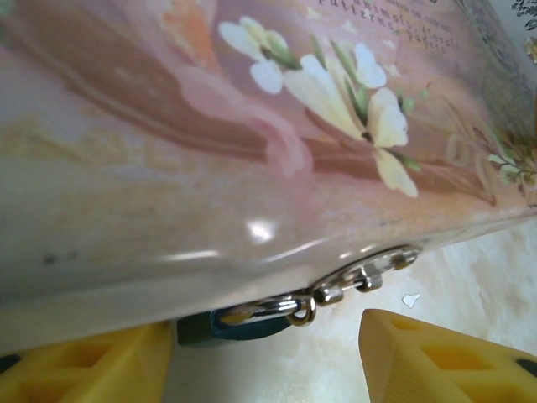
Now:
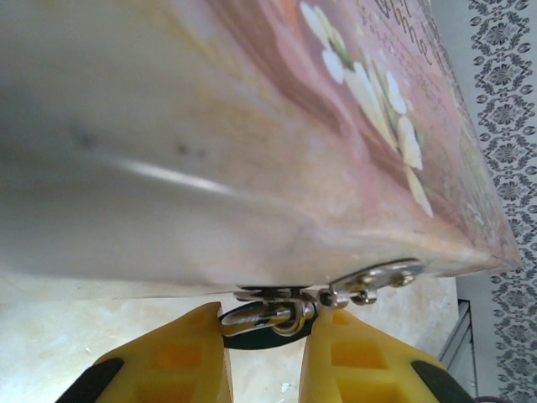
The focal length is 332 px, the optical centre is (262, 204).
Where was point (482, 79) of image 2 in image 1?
[521, 5]
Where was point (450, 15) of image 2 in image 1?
out of view
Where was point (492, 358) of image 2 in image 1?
out of view
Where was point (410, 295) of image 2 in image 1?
out of view
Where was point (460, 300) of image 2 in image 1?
out of view
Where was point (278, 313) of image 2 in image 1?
moved
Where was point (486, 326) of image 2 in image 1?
out of view
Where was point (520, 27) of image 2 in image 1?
out of view
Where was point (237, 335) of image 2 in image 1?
on the gripper
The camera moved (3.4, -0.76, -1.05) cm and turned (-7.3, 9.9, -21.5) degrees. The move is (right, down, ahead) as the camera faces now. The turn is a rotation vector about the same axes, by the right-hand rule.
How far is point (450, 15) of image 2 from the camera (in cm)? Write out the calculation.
Same point in image 1: out of view, so can't triangulate
Estimated depth ≈ 52.1 cm
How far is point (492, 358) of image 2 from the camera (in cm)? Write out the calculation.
Same point in image 1: out of view, so can't triangulate
Estimated depth ≈ 57.0 cm
